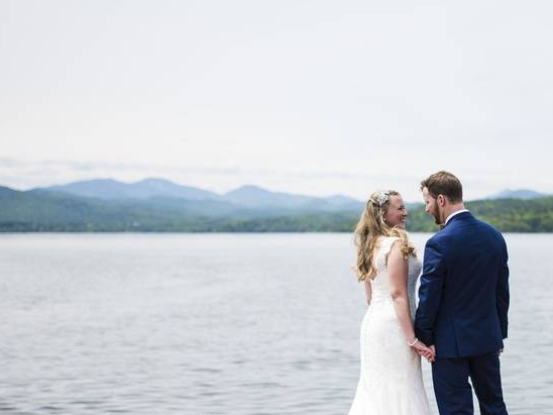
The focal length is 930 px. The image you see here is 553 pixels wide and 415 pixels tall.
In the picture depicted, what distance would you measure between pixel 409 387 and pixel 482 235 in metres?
1.30

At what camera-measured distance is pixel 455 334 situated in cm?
715

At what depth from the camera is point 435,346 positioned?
724cm

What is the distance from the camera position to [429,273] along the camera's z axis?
23.4 feet

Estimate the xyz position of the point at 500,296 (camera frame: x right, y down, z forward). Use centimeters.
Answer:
(180, 71, 742)

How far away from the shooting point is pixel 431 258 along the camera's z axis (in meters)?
7.18

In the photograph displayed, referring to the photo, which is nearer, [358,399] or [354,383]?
[358,399]

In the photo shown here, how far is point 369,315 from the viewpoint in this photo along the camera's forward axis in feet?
24.5

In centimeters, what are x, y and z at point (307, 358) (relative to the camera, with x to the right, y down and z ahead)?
(80, 394, 2407)

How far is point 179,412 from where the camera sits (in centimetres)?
1616

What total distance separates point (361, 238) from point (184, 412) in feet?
31.9

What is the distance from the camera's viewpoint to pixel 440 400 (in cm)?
730

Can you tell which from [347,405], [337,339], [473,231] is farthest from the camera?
[337,339]

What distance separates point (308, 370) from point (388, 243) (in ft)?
49.8

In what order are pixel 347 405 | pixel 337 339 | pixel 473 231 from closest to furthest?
pixel 473 231 < pixel 347 405 < pixel 337 339

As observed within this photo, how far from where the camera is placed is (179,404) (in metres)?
17.0

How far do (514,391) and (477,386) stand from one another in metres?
11.9

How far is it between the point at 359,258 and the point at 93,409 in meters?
10.3

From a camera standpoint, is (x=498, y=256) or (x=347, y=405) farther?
(x=347, y=405)

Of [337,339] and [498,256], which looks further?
[337,339]

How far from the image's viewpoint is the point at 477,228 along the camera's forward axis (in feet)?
23.5

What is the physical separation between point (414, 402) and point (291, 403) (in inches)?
407

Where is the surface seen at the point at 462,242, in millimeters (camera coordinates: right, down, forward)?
(1434, 272, 7131)
